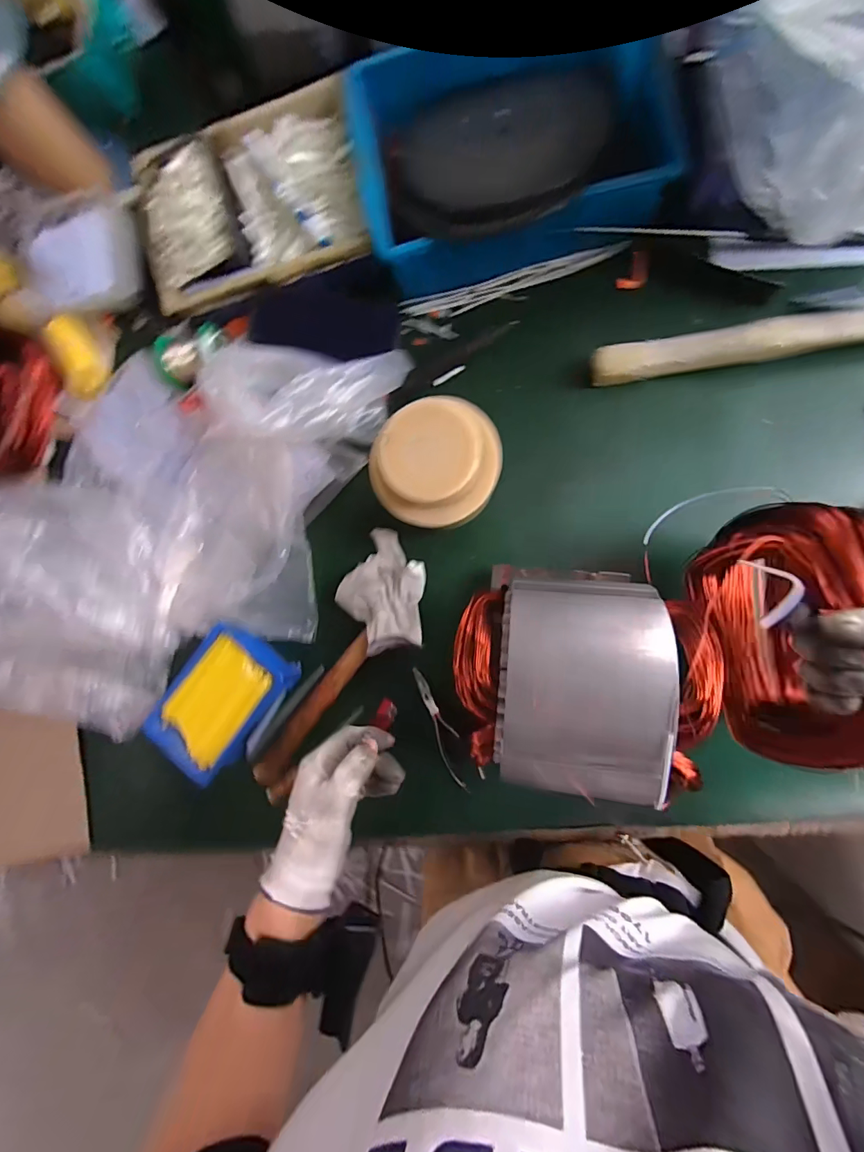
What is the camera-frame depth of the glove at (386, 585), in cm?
47.4
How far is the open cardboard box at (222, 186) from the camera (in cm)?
49.3
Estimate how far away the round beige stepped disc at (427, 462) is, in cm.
38.7
